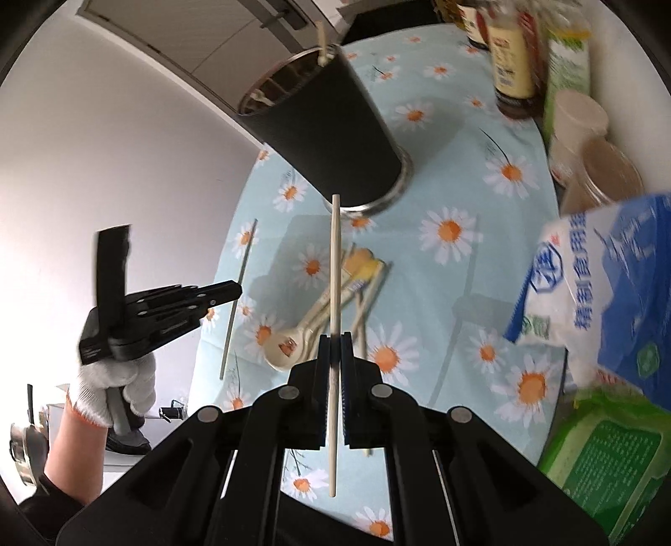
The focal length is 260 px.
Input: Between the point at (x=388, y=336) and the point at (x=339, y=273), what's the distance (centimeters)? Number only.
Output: 12.3
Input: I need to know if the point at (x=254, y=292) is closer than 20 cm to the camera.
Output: No
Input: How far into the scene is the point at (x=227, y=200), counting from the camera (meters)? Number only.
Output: 1.567
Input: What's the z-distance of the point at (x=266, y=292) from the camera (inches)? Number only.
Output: 12.8
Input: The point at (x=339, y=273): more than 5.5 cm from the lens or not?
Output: Yes
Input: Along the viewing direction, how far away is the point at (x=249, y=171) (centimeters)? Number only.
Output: 167.7
